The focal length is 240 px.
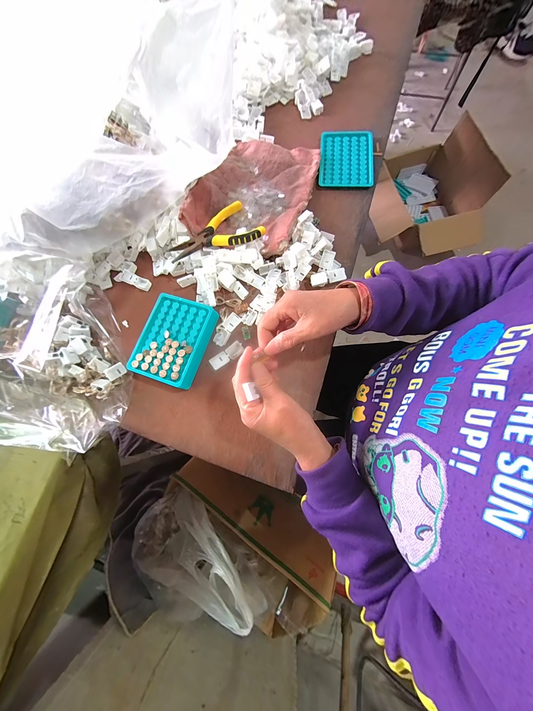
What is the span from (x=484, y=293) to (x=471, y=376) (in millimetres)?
145

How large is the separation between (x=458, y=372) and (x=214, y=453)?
30.9cm

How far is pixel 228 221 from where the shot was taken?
0.435 metres

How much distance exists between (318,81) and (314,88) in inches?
0.65

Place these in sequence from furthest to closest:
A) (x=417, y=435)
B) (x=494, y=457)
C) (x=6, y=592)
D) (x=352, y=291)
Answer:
(x=6, y=592) → (x=352, y=291) → (x=417, y=435) → (x=494, y=457)

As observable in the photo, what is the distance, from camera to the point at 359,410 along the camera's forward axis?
0.357 metres

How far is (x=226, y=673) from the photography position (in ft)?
1.706

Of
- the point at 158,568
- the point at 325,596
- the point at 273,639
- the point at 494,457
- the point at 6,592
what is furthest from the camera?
the point at 273,639

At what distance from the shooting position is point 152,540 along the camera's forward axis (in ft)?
1.955

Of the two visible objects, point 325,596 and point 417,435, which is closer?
point 417,435

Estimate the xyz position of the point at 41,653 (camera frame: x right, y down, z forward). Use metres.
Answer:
(-0.595, 0.788, 0.634)

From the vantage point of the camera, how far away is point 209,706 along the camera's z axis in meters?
0.458

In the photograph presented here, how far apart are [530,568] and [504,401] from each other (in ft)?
0.322

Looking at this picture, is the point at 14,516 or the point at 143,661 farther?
the point at 143,661

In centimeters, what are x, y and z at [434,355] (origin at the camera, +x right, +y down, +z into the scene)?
(17.9, 0.0, 25.5)

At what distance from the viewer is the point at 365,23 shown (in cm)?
52.6

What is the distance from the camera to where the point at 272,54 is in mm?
490

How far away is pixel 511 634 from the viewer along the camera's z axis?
5.19 inches

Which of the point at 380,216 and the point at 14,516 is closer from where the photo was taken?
the point at 14,516

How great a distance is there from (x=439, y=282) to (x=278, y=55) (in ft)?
1.925

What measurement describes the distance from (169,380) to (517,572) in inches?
14.31

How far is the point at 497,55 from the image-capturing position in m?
1.399

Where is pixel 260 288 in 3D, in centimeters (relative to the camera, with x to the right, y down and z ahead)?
(-1.0, -11.0, 39.1)
